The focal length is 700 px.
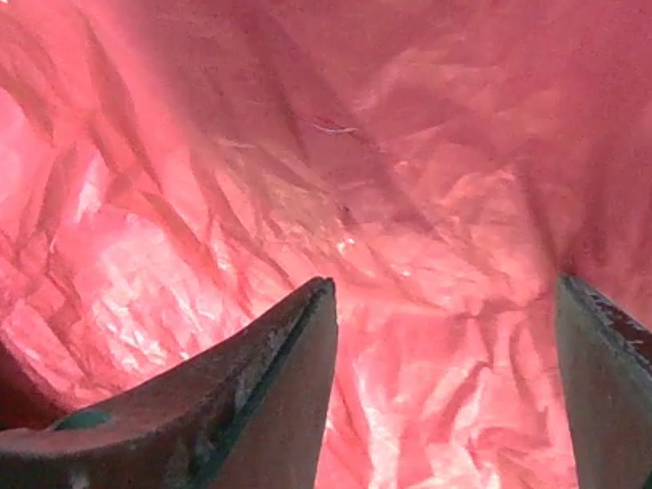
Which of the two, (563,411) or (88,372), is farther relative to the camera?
(88,372)

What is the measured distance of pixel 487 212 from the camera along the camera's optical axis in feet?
0.499

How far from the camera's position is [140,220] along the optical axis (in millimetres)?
184

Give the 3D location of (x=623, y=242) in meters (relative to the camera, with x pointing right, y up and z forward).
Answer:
(0.067, 0.000, 0.148)

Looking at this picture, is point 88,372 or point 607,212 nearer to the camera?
point 607,212

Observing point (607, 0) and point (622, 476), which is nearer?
point (622, 476)

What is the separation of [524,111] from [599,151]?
0.061 ft

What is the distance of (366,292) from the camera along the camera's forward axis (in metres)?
0.173

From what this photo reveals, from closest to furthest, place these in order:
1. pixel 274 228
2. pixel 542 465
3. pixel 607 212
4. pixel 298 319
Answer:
pixel 298 319 → pixel 607 212 → pixel 274 228 → pixel 542 465

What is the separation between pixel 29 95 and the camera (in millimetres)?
174

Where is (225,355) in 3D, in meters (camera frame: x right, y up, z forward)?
(-0.014, -0.016, 0.105)

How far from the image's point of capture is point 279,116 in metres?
0.154

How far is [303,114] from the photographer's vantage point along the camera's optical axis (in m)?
0.152

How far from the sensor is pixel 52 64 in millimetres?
168

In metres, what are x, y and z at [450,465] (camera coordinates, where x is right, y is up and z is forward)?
(0.037, -0.064, 0.202)

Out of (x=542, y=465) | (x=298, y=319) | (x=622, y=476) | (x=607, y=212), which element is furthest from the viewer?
(x=542, y=465)

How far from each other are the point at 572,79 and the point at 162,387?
0.095m

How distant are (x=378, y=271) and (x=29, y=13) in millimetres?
97

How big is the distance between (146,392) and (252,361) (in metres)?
0.015

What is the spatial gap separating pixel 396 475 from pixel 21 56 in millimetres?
148

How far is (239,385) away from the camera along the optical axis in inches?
3.67

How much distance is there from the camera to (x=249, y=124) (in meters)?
0.157
